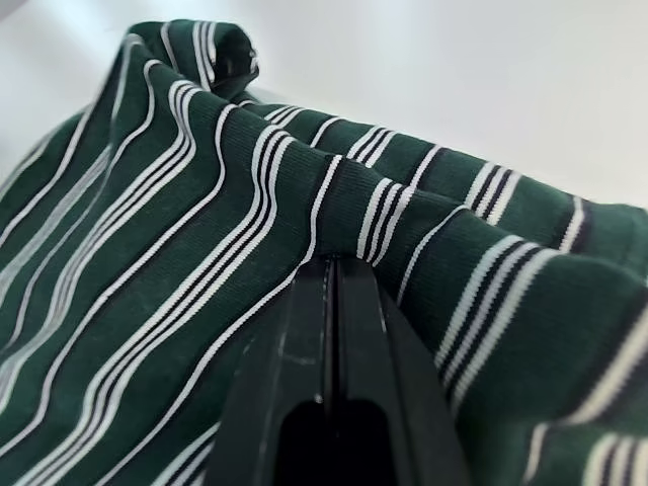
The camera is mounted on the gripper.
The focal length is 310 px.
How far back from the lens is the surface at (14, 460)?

~4.1 inches.

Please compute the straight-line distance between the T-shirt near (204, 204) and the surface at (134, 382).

~2.5 inches.

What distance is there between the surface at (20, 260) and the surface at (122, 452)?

~4.6 inches.

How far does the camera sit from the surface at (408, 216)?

~3.3 inches.

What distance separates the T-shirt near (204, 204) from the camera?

~4.5 inches.

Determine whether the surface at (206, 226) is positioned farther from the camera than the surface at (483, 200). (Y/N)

Y.

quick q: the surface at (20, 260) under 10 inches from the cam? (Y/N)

Y.

